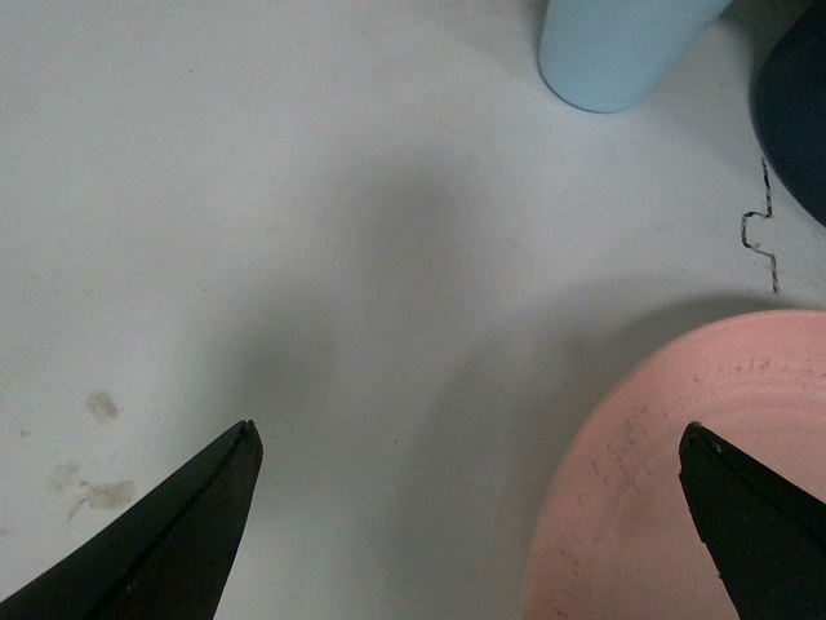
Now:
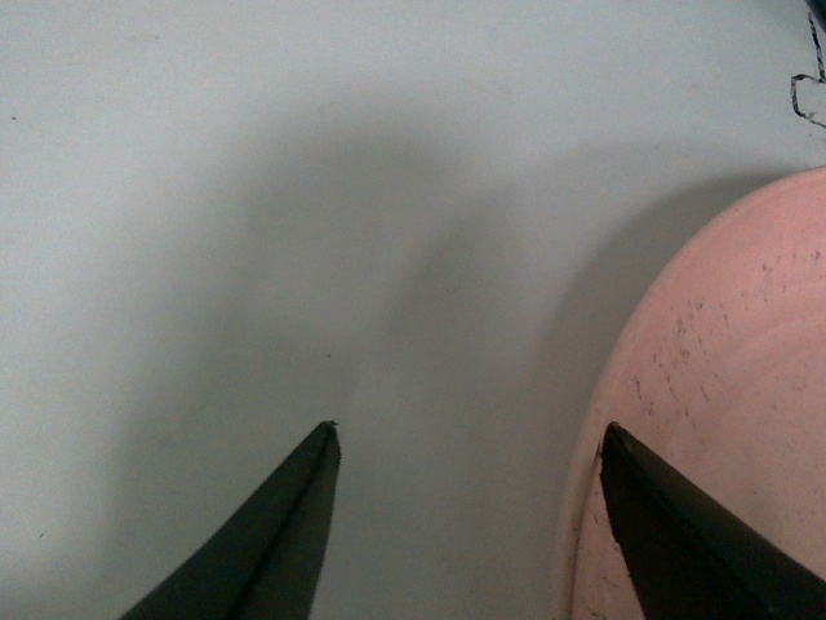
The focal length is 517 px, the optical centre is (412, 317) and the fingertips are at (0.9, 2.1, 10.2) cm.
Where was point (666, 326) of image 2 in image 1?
[616, 425]
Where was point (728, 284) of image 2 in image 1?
[667, 393]
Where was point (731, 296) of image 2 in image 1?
[669, 401]
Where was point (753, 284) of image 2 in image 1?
[687, 392]
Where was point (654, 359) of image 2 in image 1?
[608, 448]
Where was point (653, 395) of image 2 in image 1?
[608, 472]
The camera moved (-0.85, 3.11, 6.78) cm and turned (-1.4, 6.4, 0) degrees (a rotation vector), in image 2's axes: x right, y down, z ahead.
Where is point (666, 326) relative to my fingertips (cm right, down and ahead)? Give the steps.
Match in image 1: (616, 425)
Lens distortion: small
Without the rotation = (616, 425) rotated by (1.4, -6.4, 0) degrees = (551, 408)
Shift in x = 551 − 666 = -115 px
Pixels from centre = 551 − 412 = 139 px
Depth = (focal length × move right − pixels from centre × move ahead) / shift = (517 × (-0.85) − 139 × 6.78) / (-115) = (-439.45 − 942.42) / (-115) = -1381.87 / (-115) = 12.0 cm
Right of the camera = (x − centre x) × depth / focal length = (666 − 412) × 12.0 / 517 = 5.9 cm
Down from the camera = (y − centre y) × depth / focal length = (326 − 317) × 12.0 / 517 = 0.2 cm
From the fingertips = (right, down, depth) − fingertips = (5.9, 0.2, 12.0) − (0.9, 2.1, 10.2) = (5.0, -1.9, 1.8) cm
Between the fingers? no
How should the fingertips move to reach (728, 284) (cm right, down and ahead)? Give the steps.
Match in image 1: (667, 393)
Lens distortion: small
Without the rotation = (667, 393) rotated by (1.4, -6.4, 0) degrees = (598, 377)
Shift in x = 598 − 728 = -130 px
Pixels from centre = 598 − 412 = 186 px
Depth = (focal length × move right − pixels from centre × move ahead) / shift = (517 × (-0.85) − 186 × 6.78) / (-130) = (-439.45 − 1261.08) / (-130) = -1700.53 / (-130) = 13.1 cm
Right of the camera = (x − centre x) × depth / focal length = (728 − 412) × 13.1 / 517 = 8.0 cm
Down from the camera = (y − centre y) × depth / focal length = (284 − 317) × 13.1 / 517 = -0.8 cm
From the fingertips = (right, down, depth) − fingertips = (8.0, -0.8, 13.1) − (0.9, 2.1, 10.2) = (7.1, -2.9, 2.9) cm
Between the fingers? no
